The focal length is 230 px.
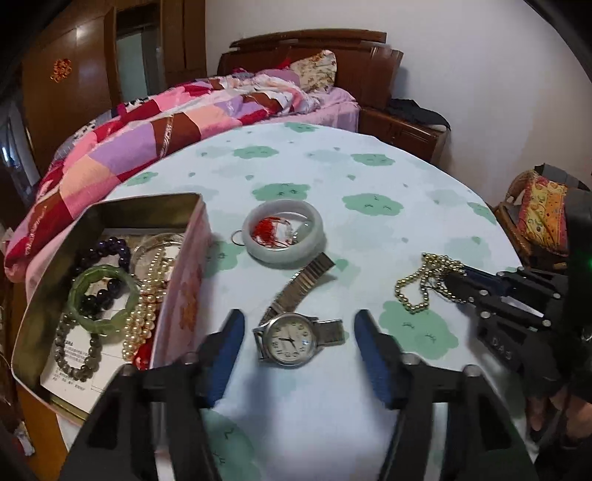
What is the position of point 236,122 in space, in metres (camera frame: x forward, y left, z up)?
(0.817, 0.260, 0.559)

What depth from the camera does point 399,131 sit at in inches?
44.37

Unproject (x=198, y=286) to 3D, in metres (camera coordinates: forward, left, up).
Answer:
(0.165, 0.078, -0.025)

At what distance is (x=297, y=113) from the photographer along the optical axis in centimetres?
101.1

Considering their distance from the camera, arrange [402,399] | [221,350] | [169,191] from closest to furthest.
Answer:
[402,399] < [221,350] < [169,191]

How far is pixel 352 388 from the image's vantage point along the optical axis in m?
0.123

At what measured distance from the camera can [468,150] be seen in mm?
1143

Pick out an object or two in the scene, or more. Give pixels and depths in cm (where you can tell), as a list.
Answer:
- pale jade bangle [282, 236]
- round table [370, 170]: 29.8 cm
- wristwatch [291, 339]: 13.8 cm
- dark purple bead bracelet [107, 252]
- open pink tin box [184, 296]: 13.5 cm
- grey bead bracelet [79, 364]

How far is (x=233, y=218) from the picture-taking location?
0.229 m

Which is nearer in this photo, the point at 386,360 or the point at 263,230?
the point at 386,360

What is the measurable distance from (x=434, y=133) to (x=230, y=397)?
4.808 feet

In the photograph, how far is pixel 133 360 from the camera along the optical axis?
10.7 cm

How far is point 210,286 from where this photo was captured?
0.565 ft

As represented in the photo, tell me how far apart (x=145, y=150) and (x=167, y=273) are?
0.695 metres

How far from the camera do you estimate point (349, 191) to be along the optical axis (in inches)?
10.37

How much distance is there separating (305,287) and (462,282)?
134 mm

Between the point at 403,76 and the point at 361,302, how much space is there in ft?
5.820

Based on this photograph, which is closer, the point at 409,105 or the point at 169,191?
the point at 169,191
